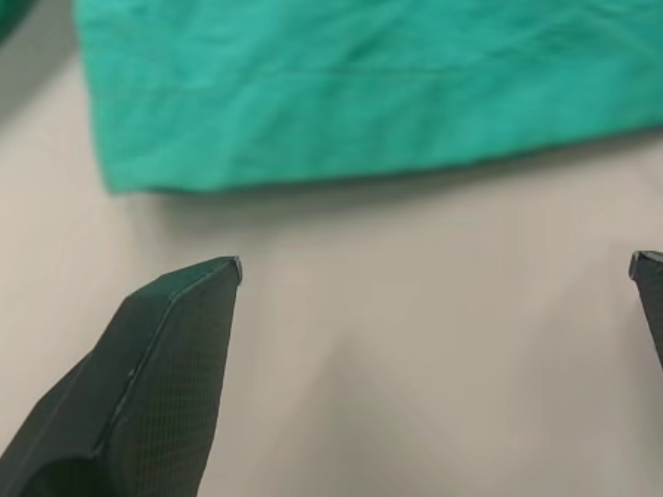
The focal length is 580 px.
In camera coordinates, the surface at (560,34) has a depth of 4.8 inches.
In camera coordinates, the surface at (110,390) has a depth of 2.5 inches.
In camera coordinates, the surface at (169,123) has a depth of 5.6 inches.
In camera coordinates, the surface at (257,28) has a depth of 5.5 inches.
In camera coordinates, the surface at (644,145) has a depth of 4.5 inches.
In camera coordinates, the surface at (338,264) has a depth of 5.4 inches.
